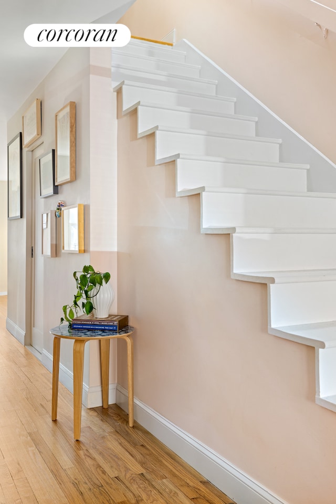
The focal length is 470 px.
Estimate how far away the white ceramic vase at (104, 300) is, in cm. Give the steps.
Edge pixels: (103, 283), (103, 318)
Actual size ≈ 18.7 cm
Size in the image = 318 - 283 = 35 px
Distance = focal length · actual size / size in the image = 470 · 18.7 / 35 = 251.1 cm
